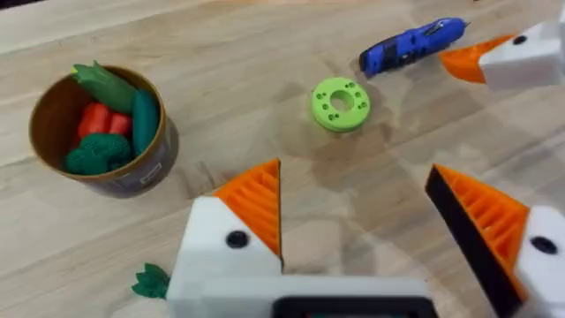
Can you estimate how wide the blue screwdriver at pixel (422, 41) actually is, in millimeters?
49 mm
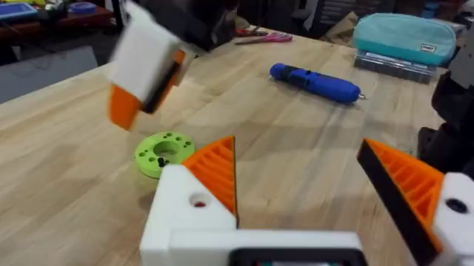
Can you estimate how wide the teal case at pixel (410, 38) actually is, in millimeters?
110 mm
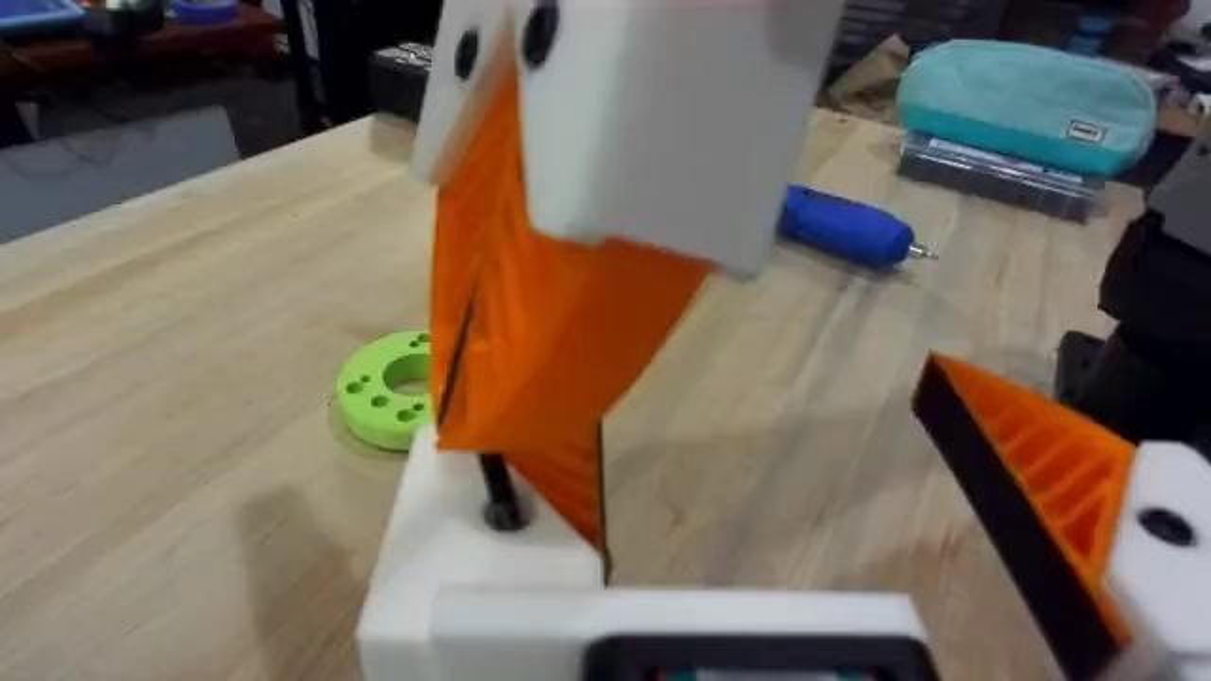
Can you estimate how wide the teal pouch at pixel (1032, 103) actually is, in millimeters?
109 mm
